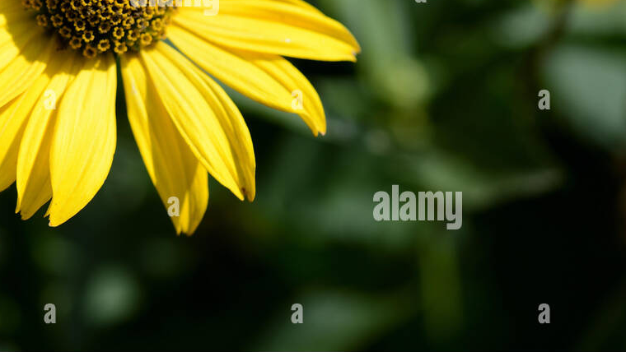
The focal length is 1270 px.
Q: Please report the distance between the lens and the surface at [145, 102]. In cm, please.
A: About 18.3 centimeters.
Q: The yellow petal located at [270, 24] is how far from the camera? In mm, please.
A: About 182 millimeters.
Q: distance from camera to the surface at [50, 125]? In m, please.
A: About 0.176 meters.
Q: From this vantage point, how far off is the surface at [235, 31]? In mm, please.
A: About 184 millimeters.
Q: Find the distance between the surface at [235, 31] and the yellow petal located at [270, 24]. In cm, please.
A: About 0.5 centimeters.
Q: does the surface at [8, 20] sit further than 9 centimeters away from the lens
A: Yep.
